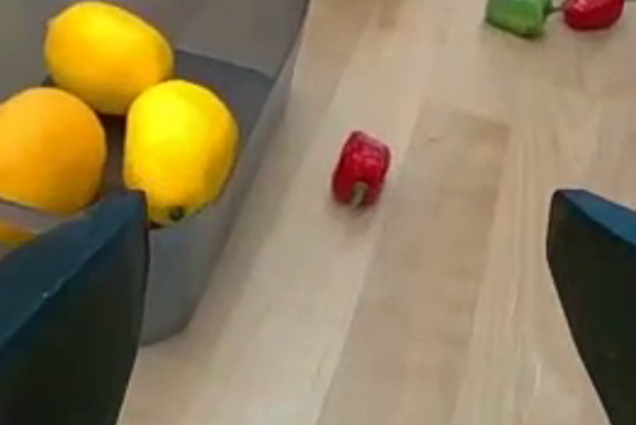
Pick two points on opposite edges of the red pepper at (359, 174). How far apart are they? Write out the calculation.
Actual size ≈ 3.4 cm
Endpoints: (349, 205), (372, 136)
Size in the image = √((372 - 349)² + (205 - 136)²) = 73 px
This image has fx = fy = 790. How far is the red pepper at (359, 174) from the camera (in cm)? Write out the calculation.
Depth = focal length · actual size / size in the image = 790 · 3.4 / 73 = 36.8 cm
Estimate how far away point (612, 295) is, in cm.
9.0
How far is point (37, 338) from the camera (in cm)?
7.0
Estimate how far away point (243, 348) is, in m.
0.310
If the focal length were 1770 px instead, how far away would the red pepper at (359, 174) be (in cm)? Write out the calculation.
Depth = focal length · actual size / size in the image = 1770 · 3.4 / 73 = 82.4 cm
